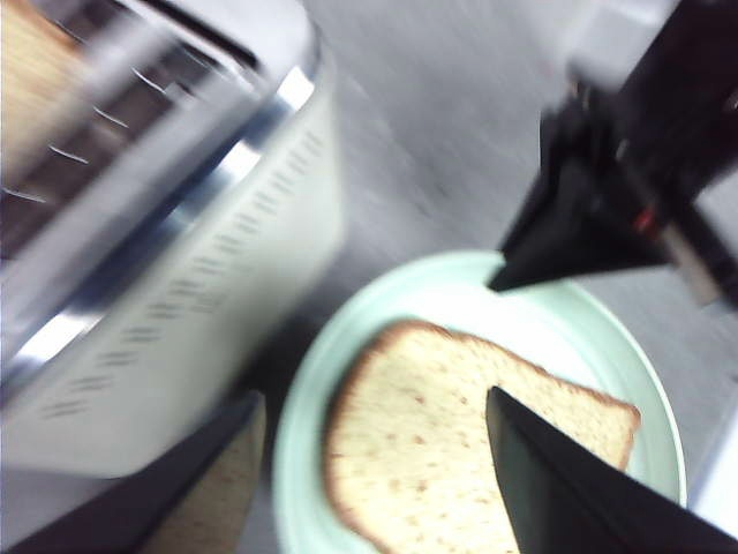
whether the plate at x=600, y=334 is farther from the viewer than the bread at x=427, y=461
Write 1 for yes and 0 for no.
1
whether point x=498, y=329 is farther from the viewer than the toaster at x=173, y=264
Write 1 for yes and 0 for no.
1
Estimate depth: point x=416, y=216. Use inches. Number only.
16.4
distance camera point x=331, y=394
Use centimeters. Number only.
24.0
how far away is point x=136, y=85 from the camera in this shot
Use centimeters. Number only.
24.7
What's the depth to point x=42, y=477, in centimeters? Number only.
33.9
